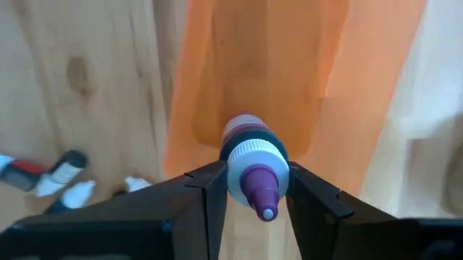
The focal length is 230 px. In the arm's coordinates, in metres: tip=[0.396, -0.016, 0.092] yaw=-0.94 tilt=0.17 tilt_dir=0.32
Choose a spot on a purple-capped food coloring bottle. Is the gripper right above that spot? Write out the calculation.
Purple-capped food coloring bottle: at (249, 162)
Going straight down, the gripper lands at: (259, 170)
Gap right in the image: about -0.006 m
Gap up in the image: about 0.008 m
Image right, in the arm's axes = (cos(yaw), sin(yaw)) = (cos(-0.94), sin(-0.94)) = (0.590, -0.808)
Image up, in the arm's axes = (-sin(yaw), cos(yaw)) = (0.808, 0.590)
Move = gap right * image right + gap up * image up = -0.006 * (0.590, -0.808) + 0.008 * (0.808, 0.590) = (0.003, 0.010) m
New position = tip + move = (0.396, -0.016) + (0.003, 0.010) = (0.399, -0.006) m
Length of the move = sqrt(0.003^2 + 0.010^2) = 0.010 m
Lined up (within 0.02 m)? 0.010 < 0.02, so yes
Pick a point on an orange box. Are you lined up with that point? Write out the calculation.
Orange box: at (275, 65)
Going straight down, the gripper lands at: (259, 170)
Gap right in the image: about 0.025 m
Gap up in the image: about 0.054 m
Image right, in the arm's axes = (cos(yaw), sin(yaw)) = (cos(-0.94), sin(-0.94)) = (0.590, -0.808)
Image up, in the arm's axes = (-sin(yaw), cos(yaw)) = (0.808, 0.590)
Move = gap right * image right + gap up * image up = 0.025 * (0.590, -0.808) + 0.054 * (0.808, 0.590) = (0.058, 0.012) m
New position = tip + move = (0.396, -0.016) + (0.058, 0.012) = (0.454, -0.004) m
Length of the move = sqrt(0.058^2 + 0.012^2) = 0.059 m
Lined up (within 0.02 m)? 0.059 >= 0.02, so no
